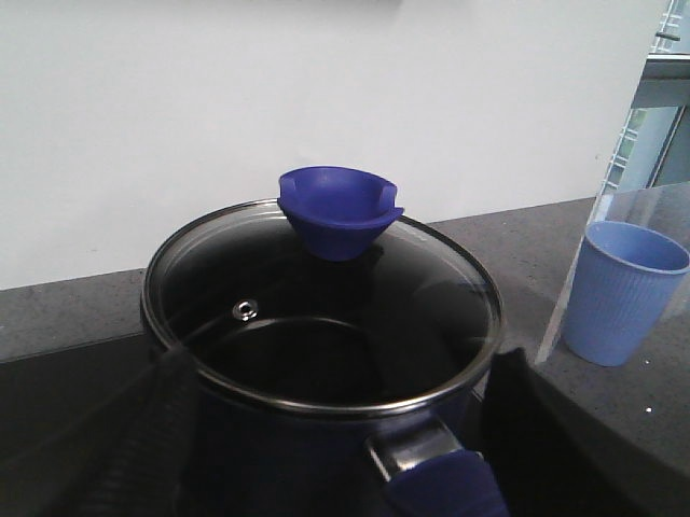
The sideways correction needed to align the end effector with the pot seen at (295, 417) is 1.6 centimetres left.
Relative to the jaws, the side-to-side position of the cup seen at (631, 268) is 21.2 centimetres right.
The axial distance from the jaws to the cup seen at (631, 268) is 25.8 centimetres.
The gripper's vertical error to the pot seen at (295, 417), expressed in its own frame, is 5.2 centimetres down.
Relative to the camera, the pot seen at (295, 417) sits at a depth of 18.6 centimetres.
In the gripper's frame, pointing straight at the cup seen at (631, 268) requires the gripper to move down.
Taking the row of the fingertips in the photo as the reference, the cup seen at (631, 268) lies above it.
